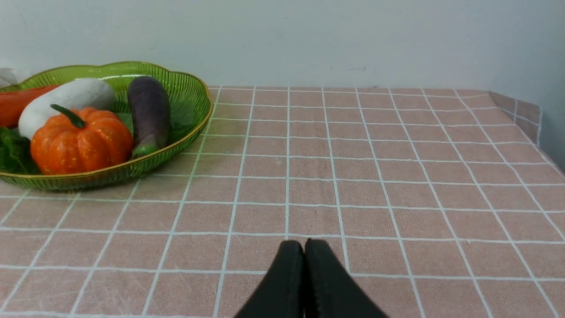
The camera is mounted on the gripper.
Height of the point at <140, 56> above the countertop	41 mm
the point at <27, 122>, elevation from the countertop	41 mm
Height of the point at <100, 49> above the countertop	49 mm
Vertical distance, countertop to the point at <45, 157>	40 mm
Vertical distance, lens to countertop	232 mm
